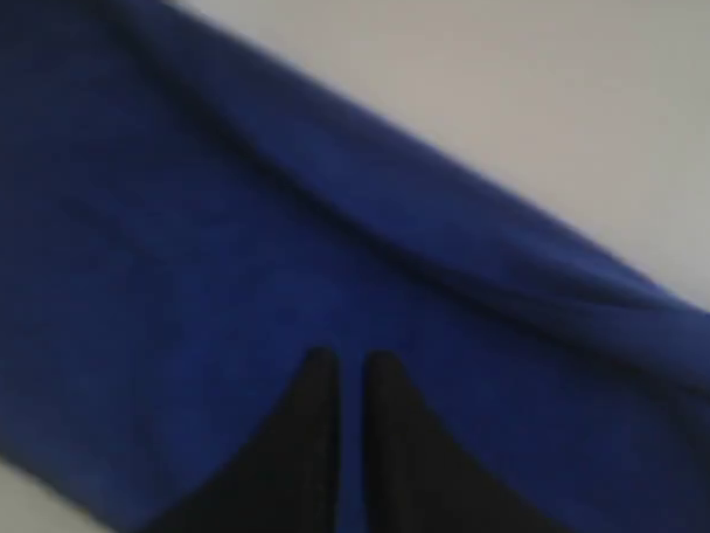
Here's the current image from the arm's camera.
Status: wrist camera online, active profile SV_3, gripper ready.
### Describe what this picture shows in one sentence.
A blurry close-up shows a dark blue piece of fabric with a long crease on a pale surface, with two dark gripper tips at the bottom edge.

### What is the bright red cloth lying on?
The cloth is dark blue, not bright red, and it lies on a plain pale surface.

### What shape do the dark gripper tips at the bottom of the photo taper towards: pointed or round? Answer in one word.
Pointed

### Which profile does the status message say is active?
SV_3

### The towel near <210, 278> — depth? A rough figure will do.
25 centimeters

